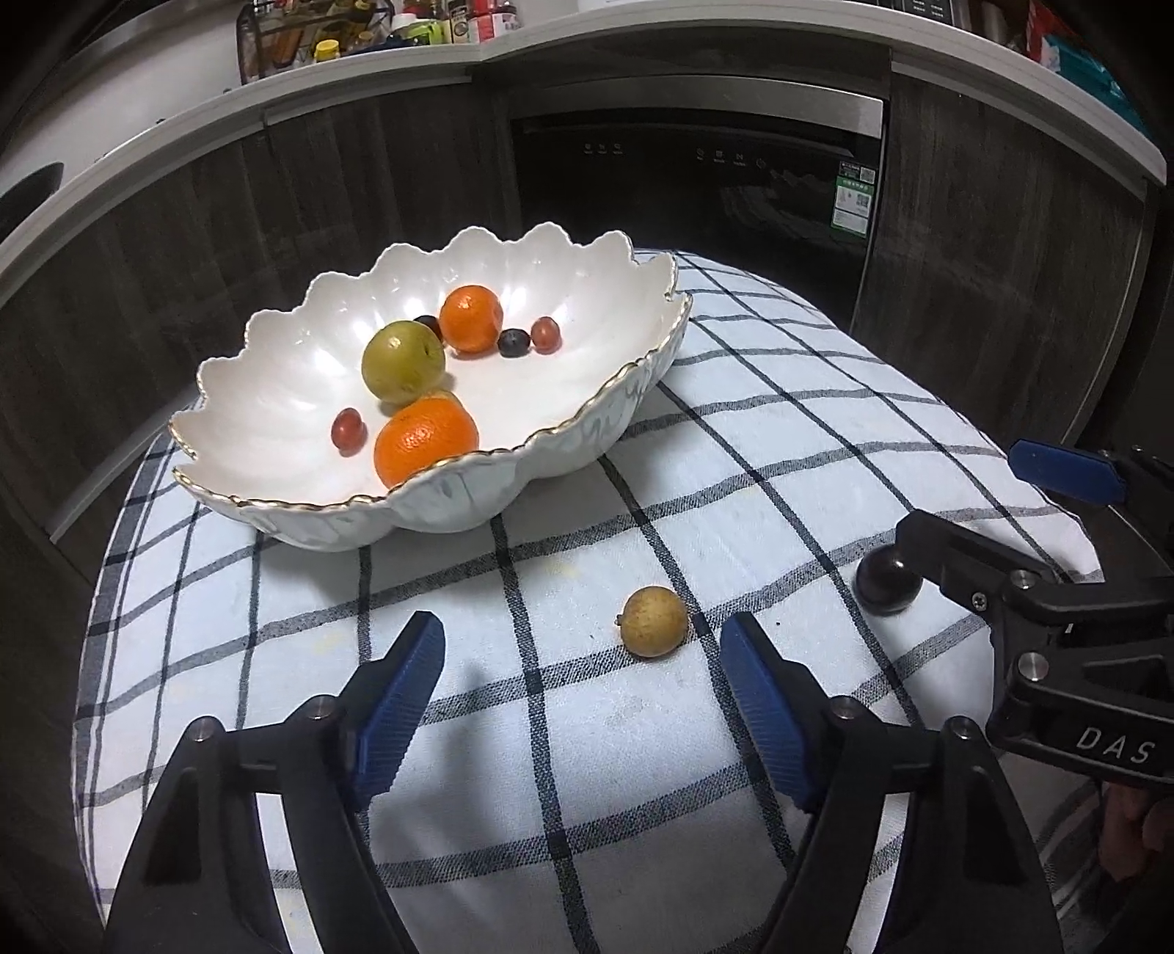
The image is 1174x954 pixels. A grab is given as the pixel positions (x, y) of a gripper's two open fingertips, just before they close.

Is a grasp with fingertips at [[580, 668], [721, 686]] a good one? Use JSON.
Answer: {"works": false, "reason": "slips"}

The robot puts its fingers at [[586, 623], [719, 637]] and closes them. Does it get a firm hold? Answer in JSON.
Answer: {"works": true}

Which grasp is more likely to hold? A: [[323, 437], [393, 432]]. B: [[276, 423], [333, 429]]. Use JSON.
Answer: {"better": "A", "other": "misses"}

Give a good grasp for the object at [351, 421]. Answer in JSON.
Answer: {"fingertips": [[331, 467], [369, 412]]}

